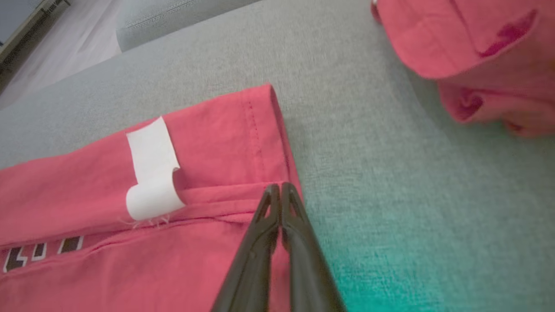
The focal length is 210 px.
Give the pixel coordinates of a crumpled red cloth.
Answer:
[477, 56]

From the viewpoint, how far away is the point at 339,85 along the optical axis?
0.454 feet

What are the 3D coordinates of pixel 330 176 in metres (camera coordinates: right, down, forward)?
(0.028, 0.002, 0.114)

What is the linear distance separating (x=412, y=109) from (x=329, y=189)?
0.218 ft

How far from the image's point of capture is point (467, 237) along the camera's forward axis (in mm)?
89

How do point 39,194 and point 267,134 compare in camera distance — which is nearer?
point 267,134

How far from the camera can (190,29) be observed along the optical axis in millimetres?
241

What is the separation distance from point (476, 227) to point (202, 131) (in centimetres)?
14.0

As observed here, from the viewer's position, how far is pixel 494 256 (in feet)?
0.28

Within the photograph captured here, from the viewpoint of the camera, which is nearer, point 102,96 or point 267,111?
point 267,111

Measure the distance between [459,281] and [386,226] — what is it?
3.4 centimetres

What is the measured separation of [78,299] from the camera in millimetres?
113

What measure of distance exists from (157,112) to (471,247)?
0.21 metres

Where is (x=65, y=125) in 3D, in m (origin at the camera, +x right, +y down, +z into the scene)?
(-0.212, -0.048, 0.204)

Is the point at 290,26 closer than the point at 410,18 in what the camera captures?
No

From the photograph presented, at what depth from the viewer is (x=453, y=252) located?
8.8 centimetres

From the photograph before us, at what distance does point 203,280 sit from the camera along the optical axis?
0.331 feet

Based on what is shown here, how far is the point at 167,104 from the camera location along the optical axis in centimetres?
17.1
